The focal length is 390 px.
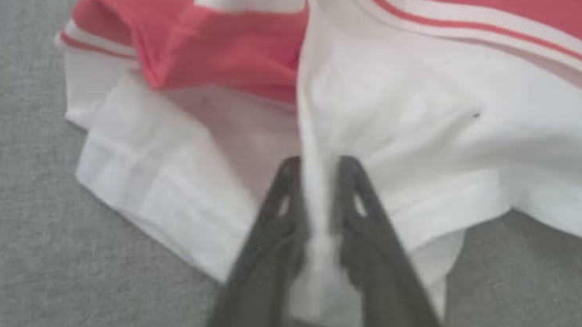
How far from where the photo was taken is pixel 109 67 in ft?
0.391

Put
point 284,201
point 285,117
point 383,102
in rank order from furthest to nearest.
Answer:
point 285,117 → point 383,102 → point 284,201

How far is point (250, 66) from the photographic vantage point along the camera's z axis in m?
0.100

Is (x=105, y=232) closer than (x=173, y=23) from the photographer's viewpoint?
No

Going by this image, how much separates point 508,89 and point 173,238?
0.379 feet

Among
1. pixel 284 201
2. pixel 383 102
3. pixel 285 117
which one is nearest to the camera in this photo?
pixel 284 201

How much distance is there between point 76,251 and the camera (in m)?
0.116

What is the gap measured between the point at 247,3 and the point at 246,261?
0.060m

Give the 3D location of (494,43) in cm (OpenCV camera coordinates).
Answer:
(7.3, -4.3, 12.9)

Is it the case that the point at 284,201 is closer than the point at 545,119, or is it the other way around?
the point at 284,201

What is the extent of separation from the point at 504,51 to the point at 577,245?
0.267 feet

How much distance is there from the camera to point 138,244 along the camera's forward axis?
0.391ft

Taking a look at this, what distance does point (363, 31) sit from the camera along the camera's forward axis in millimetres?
136

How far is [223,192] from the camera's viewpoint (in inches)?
4.39

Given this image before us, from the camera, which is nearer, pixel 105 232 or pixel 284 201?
pixel 284 201

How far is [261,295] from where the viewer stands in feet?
0.222

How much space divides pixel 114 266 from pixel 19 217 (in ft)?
0.105

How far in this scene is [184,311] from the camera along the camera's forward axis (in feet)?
0.374

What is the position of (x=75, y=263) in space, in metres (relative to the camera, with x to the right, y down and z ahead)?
(-0.061, 0.028, 0.115)

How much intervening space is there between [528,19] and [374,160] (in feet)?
0.275

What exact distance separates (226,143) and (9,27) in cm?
10.0

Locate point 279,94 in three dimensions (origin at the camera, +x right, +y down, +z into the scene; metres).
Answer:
(-0.003, -0.021, 0.116)

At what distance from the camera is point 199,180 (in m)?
0.113
